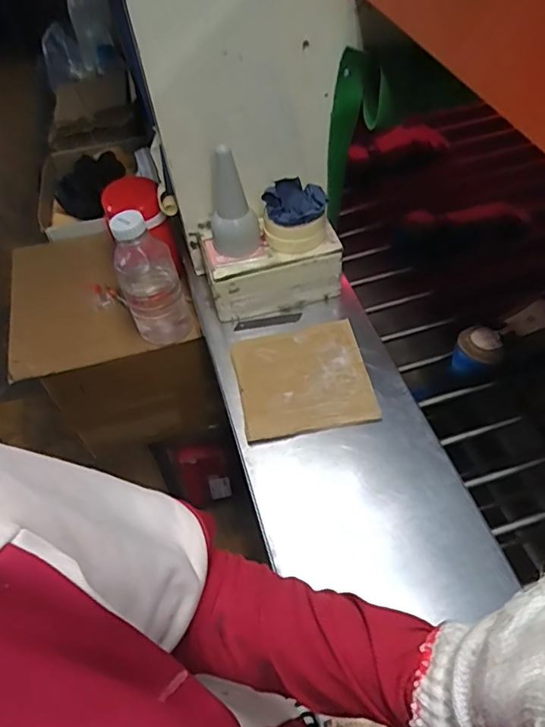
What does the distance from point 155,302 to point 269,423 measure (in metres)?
0.294

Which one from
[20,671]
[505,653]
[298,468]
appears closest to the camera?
[20,671]

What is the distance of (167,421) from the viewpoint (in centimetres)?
110.1

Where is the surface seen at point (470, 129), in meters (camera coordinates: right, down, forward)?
(0.429, -0.508, 1.179)

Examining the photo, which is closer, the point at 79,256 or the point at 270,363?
the point at 270,363

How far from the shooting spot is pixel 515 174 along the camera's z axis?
109.9cm

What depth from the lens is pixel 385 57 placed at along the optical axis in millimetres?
688

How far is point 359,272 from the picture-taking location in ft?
3.108

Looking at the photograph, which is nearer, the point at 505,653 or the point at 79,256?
the point at 505,653

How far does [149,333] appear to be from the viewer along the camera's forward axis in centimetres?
94.2

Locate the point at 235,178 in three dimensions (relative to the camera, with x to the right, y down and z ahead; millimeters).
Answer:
(-50, -251, 739)

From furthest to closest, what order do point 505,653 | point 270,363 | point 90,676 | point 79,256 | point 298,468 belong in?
point 79,256 > point 270,363 > point 298,468 > point 505,653 > point 90,676

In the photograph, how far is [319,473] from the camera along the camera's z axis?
66.3 centimetres

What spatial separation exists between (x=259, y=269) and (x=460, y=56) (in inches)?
14.59

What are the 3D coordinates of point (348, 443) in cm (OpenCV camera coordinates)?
(9.5, 10.0, 67.9)

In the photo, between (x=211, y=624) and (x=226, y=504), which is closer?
(x=211, y=624)

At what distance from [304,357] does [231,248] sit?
201 millimetres

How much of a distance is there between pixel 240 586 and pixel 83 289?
77.8cm

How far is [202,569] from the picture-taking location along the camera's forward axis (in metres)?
0.329

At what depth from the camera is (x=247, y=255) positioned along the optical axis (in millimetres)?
798

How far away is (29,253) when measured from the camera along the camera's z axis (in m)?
1.056

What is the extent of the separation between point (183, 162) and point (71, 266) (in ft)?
1.340

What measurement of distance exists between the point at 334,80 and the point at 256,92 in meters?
0.109
